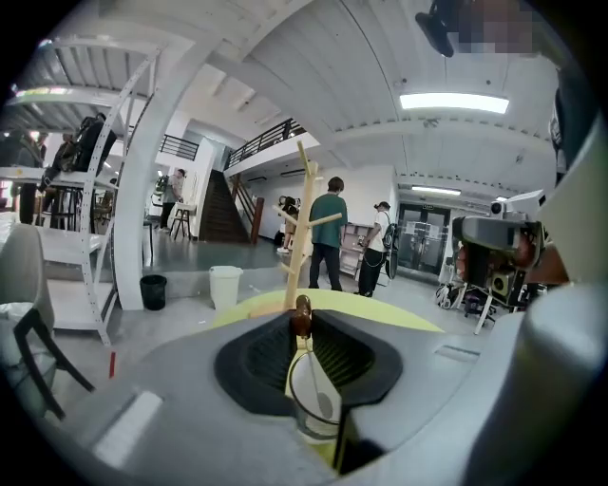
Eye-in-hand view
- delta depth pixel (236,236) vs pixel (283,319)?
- 10.8 feet
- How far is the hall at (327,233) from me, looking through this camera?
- 6.0 feet
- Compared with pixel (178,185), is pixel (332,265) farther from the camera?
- No
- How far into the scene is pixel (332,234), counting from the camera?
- 6.0 feet
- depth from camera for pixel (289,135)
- 9.0 feet
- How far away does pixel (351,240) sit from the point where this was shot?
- 10.1 feet
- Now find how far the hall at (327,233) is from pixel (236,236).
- 8.2 feet
